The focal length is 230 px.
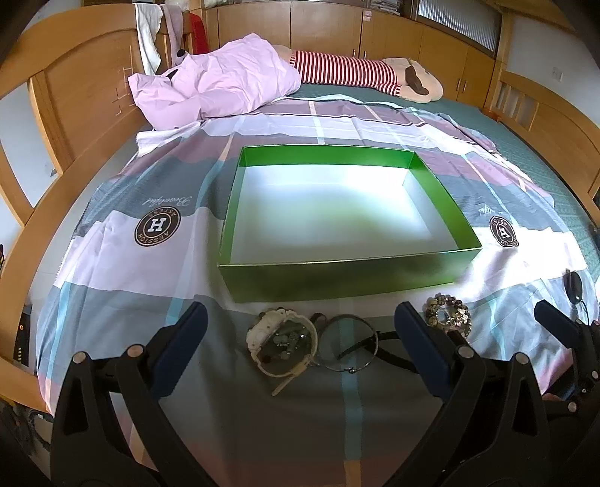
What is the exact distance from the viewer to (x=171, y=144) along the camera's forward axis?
0.407 m

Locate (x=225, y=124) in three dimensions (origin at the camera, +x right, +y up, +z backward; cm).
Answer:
(-18.9, 29.0, -51.7)

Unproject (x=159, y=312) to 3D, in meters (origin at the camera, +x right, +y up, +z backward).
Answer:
(-0.156, -0.082, -0.214)

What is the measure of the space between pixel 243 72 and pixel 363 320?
2.281 ft

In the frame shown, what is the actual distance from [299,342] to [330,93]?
2.880 feet

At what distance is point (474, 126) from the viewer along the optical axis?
72.0 cm

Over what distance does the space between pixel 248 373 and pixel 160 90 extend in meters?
0.651

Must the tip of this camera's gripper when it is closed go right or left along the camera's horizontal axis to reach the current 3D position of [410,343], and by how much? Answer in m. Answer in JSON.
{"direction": "right", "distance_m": 0.050}

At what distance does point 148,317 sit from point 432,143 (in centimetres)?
70.1

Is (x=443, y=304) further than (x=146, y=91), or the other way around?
(x=146, y=91)

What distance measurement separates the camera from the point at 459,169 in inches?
17.21

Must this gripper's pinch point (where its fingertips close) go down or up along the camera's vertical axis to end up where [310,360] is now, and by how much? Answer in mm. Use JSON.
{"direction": "down", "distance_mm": 71}

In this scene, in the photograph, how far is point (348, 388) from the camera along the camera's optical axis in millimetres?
176

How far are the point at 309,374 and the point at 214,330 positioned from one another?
9.7 centimetres

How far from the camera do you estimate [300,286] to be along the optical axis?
0.681ft

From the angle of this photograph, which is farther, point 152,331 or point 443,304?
point 443,304

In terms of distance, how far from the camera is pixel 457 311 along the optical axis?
0.218 metres

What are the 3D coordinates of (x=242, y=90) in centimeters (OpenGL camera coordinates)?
(-16.2, 41.7, -54.1)

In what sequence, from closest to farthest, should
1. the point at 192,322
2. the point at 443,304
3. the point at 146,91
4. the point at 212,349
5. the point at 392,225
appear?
the point at 192,322
the point at 212,349
the point at 443,304
the point at 392,225
the point at 146,91

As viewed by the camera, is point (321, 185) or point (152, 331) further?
point (321, 185)

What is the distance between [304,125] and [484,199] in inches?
17.99

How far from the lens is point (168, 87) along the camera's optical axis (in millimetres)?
441

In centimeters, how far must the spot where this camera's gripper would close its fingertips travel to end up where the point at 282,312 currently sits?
7.6

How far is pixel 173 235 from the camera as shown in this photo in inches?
11.27

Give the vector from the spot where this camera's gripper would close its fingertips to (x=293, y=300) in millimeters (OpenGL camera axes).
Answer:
(-6, -28, -100)

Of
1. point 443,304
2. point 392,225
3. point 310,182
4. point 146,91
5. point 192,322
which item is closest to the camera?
point 192,322

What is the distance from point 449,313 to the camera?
0.726 ft
